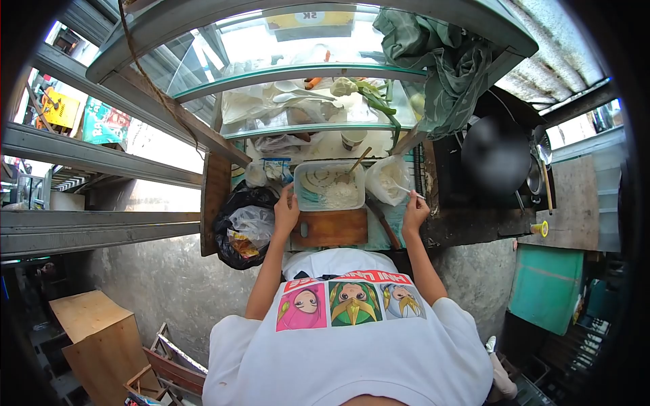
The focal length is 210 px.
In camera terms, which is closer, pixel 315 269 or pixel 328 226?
pixel 315 269

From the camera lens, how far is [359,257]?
1.524ft

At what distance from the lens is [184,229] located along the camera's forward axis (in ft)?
1.50

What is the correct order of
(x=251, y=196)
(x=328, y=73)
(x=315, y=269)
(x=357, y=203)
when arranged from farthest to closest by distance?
1. (x=357, y=203)
2. (x=251, y=196)
3. (x=315, y=269)
4. (x=328, y=73)

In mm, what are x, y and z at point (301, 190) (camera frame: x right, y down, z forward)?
(-48, -60, 653)

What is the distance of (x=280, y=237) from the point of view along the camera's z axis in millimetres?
486

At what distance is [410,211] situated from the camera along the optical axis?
47.9 centimetres

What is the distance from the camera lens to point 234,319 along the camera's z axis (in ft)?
1.06

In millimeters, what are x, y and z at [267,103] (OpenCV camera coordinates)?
(-119, -255, 445)

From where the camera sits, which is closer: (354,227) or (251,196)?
(251,196)

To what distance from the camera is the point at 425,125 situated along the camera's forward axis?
247mm

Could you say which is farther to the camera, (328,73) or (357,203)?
(357,203)

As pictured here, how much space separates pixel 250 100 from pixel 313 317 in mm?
503

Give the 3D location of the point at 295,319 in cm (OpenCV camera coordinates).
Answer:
(-2.7, 13.7, 23.2)

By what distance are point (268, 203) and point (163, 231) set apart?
304 millimetres

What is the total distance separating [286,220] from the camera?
0.51 metres

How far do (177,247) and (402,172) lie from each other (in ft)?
5.59

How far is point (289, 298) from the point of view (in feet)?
0.88

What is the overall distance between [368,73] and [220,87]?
0.22m

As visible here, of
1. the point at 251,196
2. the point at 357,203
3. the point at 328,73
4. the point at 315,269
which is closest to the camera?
the point at 328,73

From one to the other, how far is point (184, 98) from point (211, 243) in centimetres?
40.1

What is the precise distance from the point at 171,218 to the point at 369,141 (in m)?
0.65

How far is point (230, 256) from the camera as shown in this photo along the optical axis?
1.682 feet
